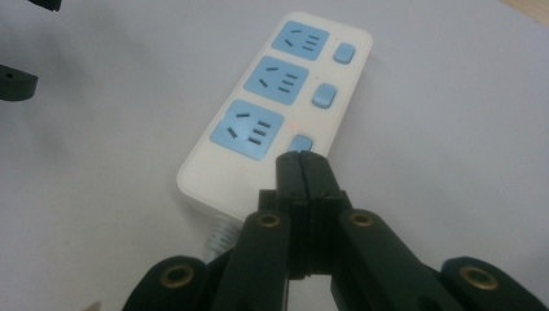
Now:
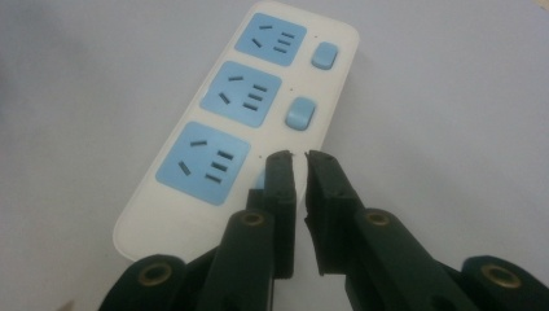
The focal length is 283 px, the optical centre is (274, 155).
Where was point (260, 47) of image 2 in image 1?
[292, 46]
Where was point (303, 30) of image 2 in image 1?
[327, 34]
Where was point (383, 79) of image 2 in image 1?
[394, 77]
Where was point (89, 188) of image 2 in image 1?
[150, 154]
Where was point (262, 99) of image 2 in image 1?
[293, 84]
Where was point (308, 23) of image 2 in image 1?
[331, 29]
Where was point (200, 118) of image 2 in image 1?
[244, 97]
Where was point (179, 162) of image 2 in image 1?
[228, 128]
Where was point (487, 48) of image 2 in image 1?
[486, 54]
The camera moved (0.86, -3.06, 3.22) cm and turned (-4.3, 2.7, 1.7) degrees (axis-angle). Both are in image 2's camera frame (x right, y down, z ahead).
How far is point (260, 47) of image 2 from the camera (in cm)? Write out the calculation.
Match in image 1: (292, 46)
Lens distortion: small
Corrected for the turn = (292, 46) rotated by (4.3, -2.7, -1.7) degrees = (275, 21)
Disparity in y = 21 - 47 = -26 px
Pixels from centre = 21 - 155 = -134 px
Depth = (focal length * move down - pixels from centre * move ahead) / disparity = (283 * (-3.06) - (-134) * 3.22) / (-26) = (-865.98 - (-431.48)) / (-26) = -434.5 / (-26) = 16.7 cm
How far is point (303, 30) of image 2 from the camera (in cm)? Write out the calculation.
Match in image 1: (327, 34)
Lens distortion: small
Corrected for the turn = (327, 34) rotated by (4.3, -2.7, -1.7) degrees = (311, 8)
Disparity in y = 8 - 30 = -22 px
Pixels from centre = 8 - 155 = -147 px
Depth = (focal length * move down - pixels from centre * move ahead) / disparity = (283 * (-3.06) - (-147) * 3.22) / (-22) = (-865.98 - (-473.34)) / (-22) = -392.64 / (-22) = 17.8 cm
